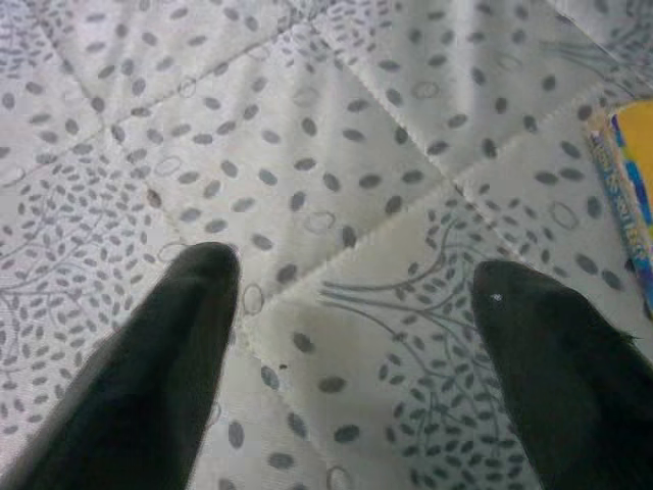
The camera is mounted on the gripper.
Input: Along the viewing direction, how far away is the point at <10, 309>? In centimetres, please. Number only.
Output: 15.8
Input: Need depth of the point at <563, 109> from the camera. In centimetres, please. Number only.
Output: 16.7
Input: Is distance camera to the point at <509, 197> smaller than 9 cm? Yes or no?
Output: No
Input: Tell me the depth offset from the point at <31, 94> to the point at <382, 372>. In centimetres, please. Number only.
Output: -4.3
